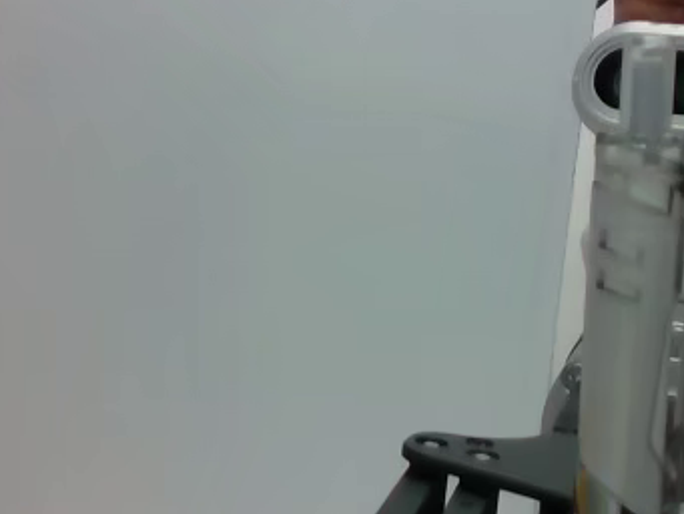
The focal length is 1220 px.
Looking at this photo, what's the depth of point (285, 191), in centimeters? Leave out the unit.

79.0

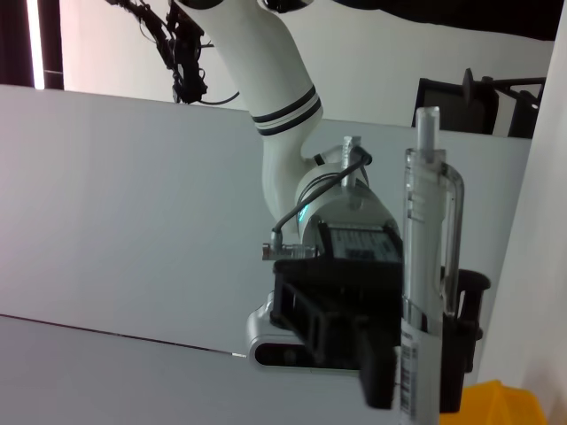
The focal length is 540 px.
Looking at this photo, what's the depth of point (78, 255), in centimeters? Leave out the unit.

89.5

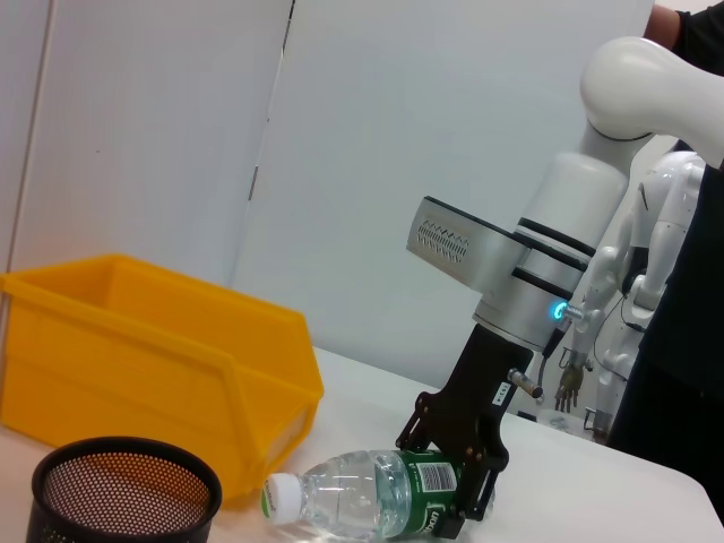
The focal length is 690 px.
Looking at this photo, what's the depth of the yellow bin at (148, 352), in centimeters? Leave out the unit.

46.2

